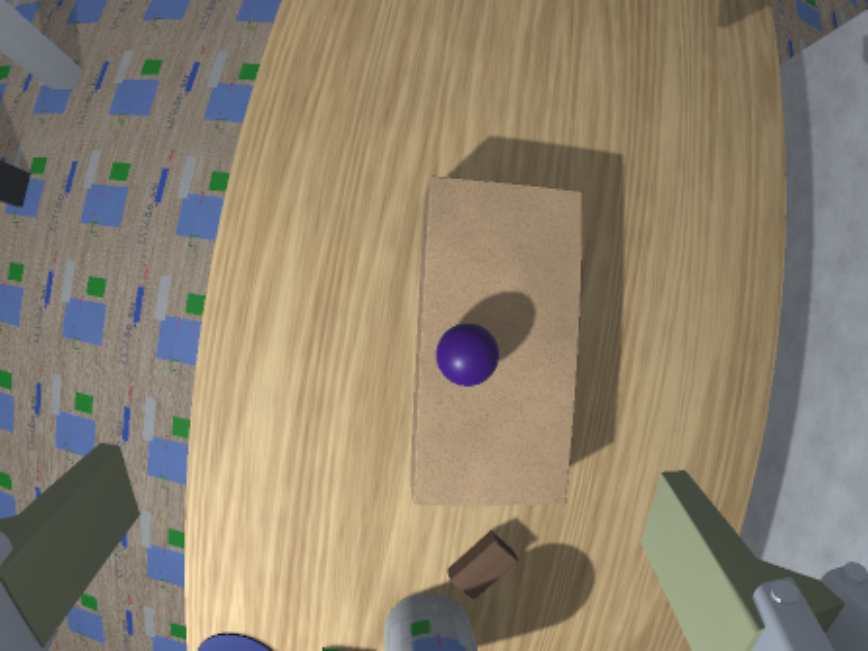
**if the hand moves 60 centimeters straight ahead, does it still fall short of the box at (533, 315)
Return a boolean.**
false

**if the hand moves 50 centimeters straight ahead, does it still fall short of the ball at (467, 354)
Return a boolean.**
false

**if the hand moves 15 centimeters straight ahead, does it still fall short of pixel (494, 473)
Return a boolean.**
true

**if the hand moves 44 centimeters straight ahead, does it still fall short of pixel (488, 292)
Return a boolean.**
false

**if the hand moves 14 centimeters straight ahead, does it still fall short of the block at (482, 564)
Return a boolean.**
true

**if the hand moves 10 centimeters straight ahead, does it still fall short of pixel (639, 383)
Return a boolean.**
true

